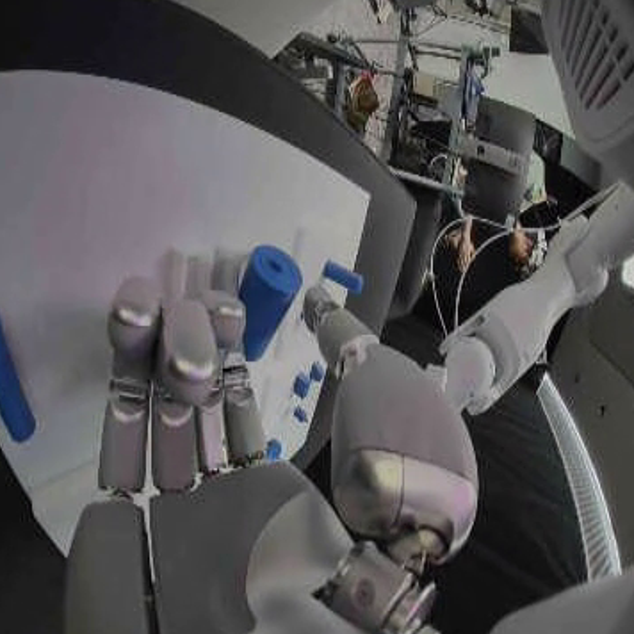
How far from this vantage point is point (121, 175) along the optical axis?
7.6 cm

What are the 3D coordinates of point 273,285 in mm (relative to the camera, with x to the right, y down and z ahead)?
(-25, -14, 135)

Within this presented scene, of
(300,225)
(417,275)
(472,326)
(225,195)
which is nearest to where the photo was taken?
(225,195)

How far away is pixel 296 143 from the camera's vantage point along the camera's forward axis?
0.562ft

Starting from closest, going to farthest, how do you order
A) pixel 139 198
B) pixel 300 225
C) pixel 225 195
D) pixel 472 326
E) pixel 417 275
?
pixel 139 198
pixel 225 195
pixel 300 225
pixel 472 326
pixel 417 275

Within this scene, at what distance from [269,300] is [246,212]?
52 mm

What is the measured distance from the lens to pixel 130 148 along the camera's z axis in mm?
75

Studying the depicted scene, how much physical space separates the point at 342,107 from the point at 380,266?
129.6 cm

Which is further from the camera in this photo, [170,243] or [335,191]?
[335,191]

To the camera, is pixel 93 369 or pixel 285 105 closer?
pixel 93 369

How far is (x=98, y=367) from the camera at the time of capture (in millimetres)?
90

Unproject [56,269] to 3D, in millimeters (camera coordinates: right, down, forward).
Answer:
(-109, -18, 61)

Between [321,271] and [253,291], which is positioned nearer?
[253,291]

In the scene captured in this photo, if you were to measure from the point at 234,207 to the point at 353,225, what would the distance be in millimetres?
194

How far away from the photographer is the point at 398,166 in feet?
4.00

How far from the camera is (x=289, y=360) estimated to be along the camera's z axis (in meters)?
0.27

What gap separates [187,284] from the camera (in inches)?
4.82

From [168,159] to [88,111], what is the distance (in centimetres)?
4.4

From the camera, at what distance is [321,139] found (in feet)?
0.64

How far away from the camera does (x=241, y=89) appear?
115 millimetres

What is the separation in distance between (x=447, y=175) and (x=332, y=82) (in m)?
0.81

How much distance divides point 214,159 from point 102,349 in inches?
4.13

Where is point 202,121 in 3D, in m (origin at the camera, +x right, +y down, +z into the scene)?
(-0.057, -0.084, 0.101)
